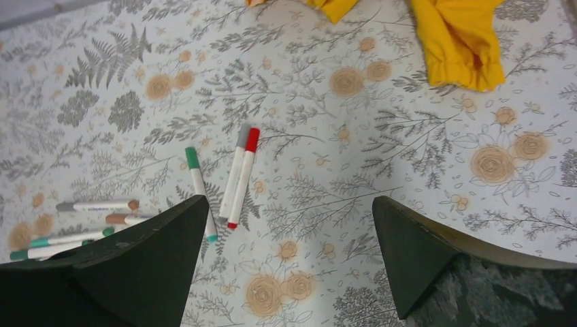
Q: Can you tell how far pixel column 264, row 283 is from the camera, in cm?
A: 32.7 centimeters.
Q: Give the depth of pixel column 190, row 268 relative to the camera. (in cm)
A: 12.7 centimeters.
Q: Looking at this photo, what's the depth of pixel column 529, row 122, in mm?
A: 304 millimeters.
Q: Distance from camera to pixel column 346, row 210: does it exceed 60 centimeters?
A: No.
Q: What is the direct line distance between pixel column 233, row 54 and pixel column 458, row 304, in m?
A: 0.397 meters.
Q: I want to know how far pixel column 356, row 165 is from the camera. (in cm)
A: 33.3 centimeters.
